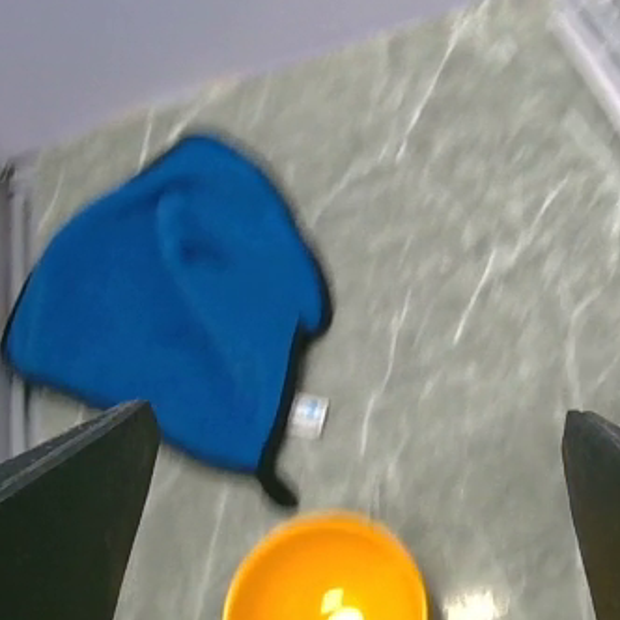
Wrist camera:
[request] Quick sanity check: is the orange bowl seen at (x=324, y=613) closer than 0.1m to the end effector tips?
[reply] No
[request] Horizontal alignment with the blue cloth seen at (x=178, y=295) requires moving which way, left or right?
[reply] Left
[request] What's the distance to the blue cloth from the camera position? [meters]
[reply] 0.567m
